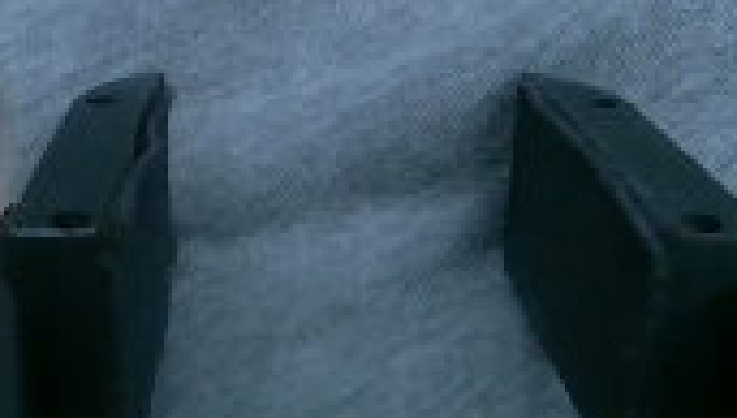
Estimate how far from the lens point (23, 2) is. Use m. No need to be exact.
Approximately 0.09 metres
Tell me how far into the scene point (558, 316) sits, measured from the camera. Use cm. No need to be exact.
Approximately 9 centimetres
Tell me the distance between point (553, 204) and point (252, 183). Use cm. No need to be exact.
Approximately 3 centimetres
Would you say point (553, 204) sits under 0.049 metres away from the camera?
No
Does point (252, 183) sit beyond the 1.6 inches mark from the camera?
Yes
